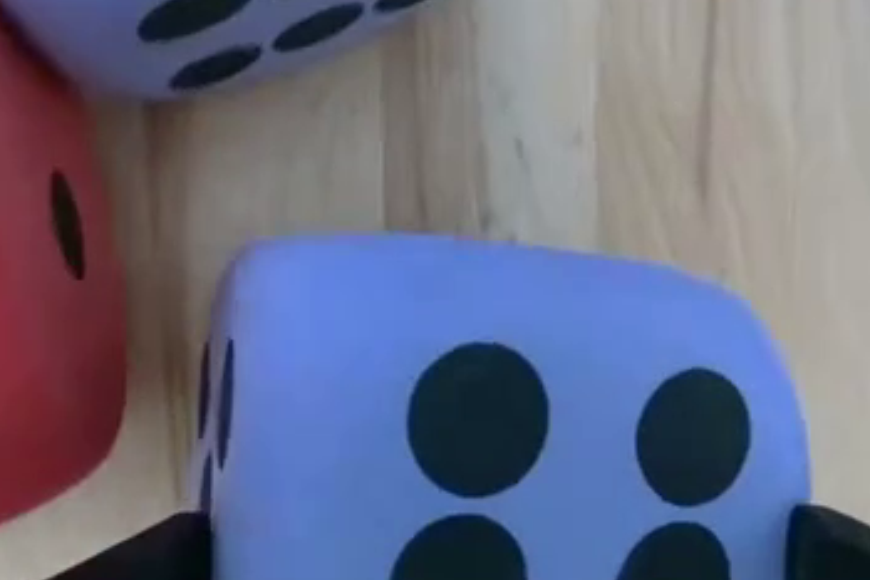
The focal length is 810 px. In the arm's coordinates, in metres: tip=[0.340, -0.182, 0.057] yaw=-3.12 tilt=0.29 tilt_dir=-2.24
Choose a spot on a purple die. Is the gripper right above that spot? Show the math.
Purple die: pixel (504, 472)
Where the gripper would land: (494, 536)
Gap right in the image ~ -0.001 m
Gap up in the image ~ 0.010 m
Image right, in the arm's axes = (cos(yaw), sin(yaw)) = (cos(-3.12), sin(-3.12)) = (-1.000, -0.022)
Image up, in the arm's axes = (-sin(yaw), cos(yaw)) = (0.022, -1.000)
Move = gap right * image right + gap up * image up = -0.001 * (-1.000, -0.022) + 0.010 * (0.022, -1.000) = (0.001, -0.010) m
Target = tip + move = (0.340, -0.182) + (0.001, -0.010) = (0.341, -0.192) m
Distance to move = sqrt(0.001**2 + (-0.010)**2) = 0.010 m
Lined up (within 0.02 m)? 0.010 < 0.02, so yes
